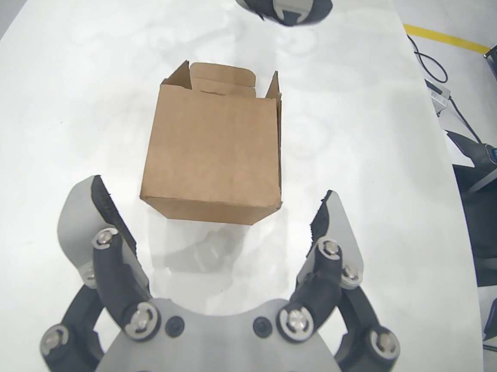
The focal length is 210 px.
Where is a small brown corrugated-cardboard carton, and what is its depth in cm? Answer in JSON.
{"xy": [216, 155], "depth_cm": 12.0}
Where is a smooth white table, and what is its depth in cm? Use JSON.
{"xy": [66, 82], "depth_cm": 22.5}
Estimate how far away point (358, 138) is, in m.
0.24
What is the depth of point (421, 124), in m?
0.25
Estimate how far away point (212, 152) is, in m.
0.12
